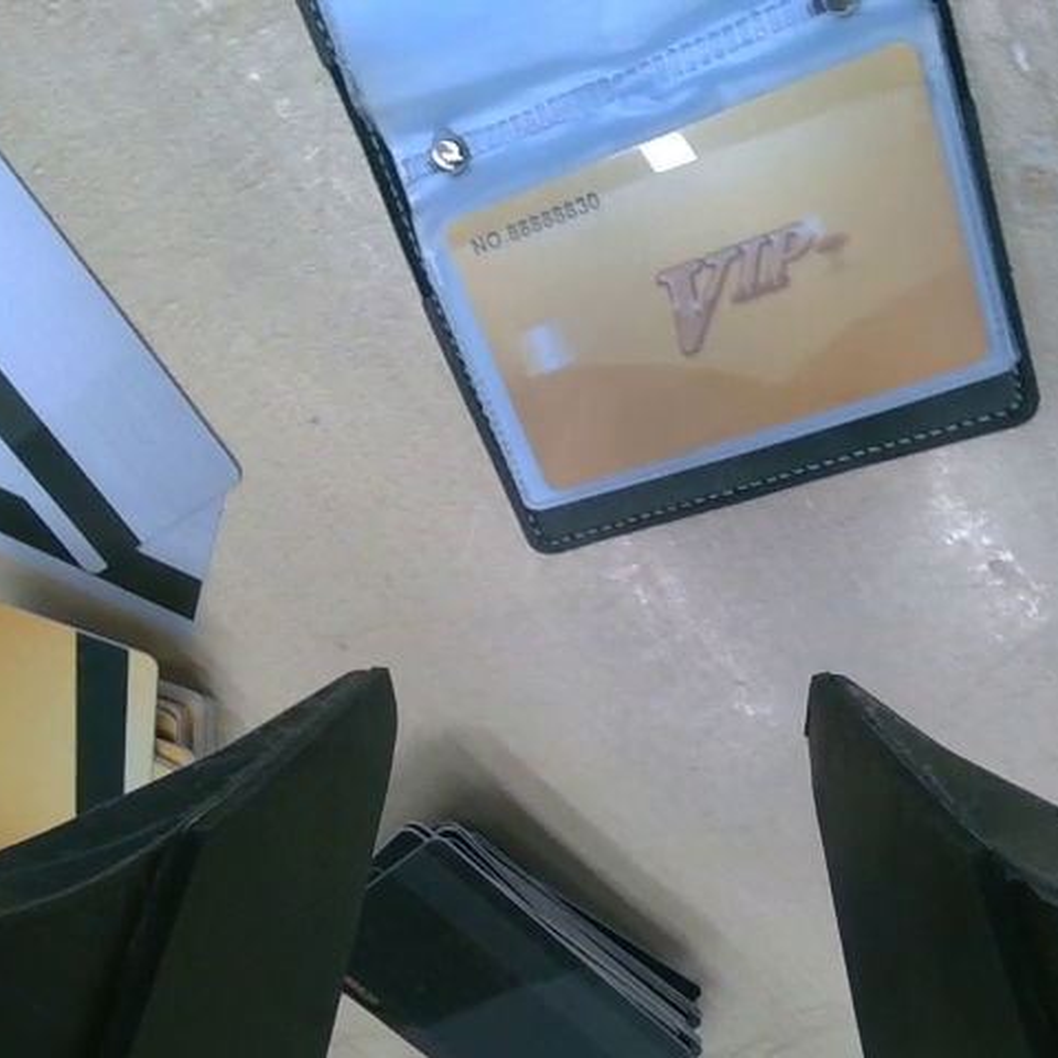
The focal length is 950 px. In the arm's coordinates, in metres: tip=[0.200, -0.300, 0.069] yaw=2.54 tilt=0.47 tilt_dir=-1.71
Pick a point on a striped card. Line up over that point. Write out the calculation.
Striped card: pixel (51, 400)
Spot straight below the gripper: (668, 540)
Gap right in the picture ≈ -0.140 m
Gap up in the picture ≈ 0.023 m
Picture right, in the arm's axes = (cos(yaw), sin(yaw)) = (cos(2.54), sin(2.54)) = (-0.824, 0.566)
Picture up, in the arm's axes = (-sin(yaw), cos(yaw)) = (-0.566, -0.824)
Move = gap right × picture right + gap up × picture up = -0.140 × (-0.824, 0.566) + 0.023 × (-0.566, -0.824) = (0.102, -0.098) m
Target = tip + move = (0.200, -0.300) + (0.102, -0.098) = (0.302, -0.398) m
Length of the move = √(0.102² + (-0.098)²) = 0.141 m
Lined up before moving (within 0.02 m)? 0.141 ≥ 0.02, so no
